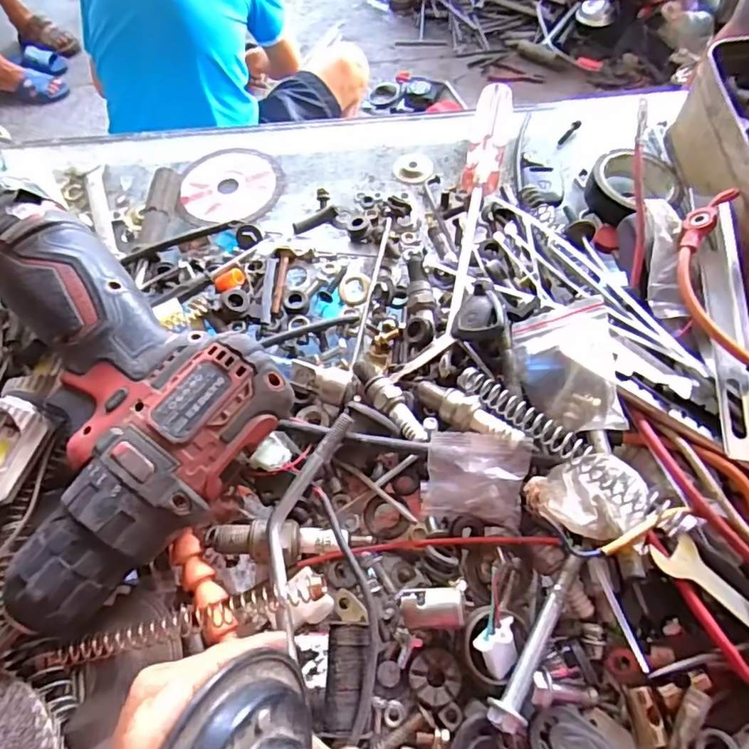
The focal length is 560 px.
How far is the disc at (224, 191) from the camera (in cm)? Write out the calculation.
Opposite edges: (180, 186), (284, 186)
Real size across the view ≈ 7.3 cm
Size in pixels = 284 − 180 = 104 px
Depth = focal length × real size ÷ size in pixels = 560 × 7.3 ÷ 104 = 39.3 cm
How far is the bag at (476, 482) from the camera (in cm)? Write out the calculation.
Opposite edges: (427, 454), (529, 471)
Real size across the view ≈ 4.9 cm
Size in pixels = √((529 − 427)² + (471 − 454)²) = 103 px
Depth = focal length × real size ÷ size in pixels = 560 × 4.9 ÷ 103 = 26.6 cm
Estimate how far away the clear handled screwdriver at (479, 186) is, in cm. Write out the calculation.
Opposite edges: (501, 84), (446, 335)
Real size across the view ≈ 16.5 cm
Size in pixels = √((501 − 446)² + (335 − 84)²) = 257 px
Depth = focal length × real size ÷ size in pixels = 560 × 16.5 ÷ 257 = 36.0 cm
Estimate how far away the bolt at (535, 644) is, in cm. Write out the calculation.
Opposite edges: (572, 554), (509, 734)
Real size across the view ≈ 8.0 cm
Size in pixels = √((572 − 509)² + (734 − 554)²) = 191 px
Depth = focal length × real size ÷ size in pixels = 560 × 8.0 ÷ 191 = 23.5 cm
